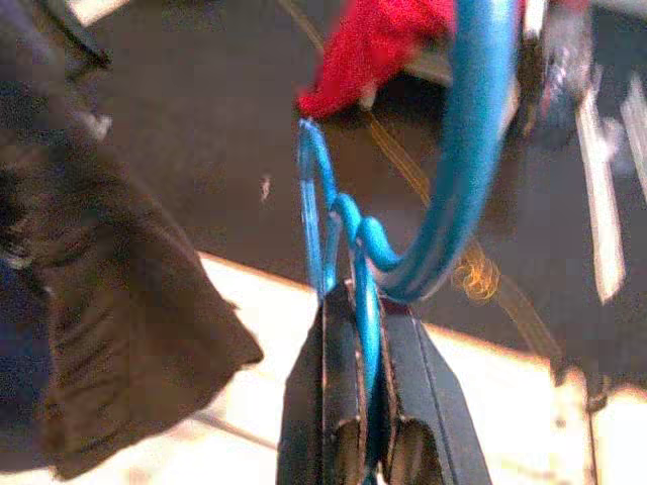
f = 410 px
the surface at (388,311) ↔ the surface at (593,456) distance: 95 centimeters.
depth reading for the surface at (313,468): 6 centimeters.
closer to camera (the surface at (380,254) vs the surface at (593,456)): The surface at (380,254).
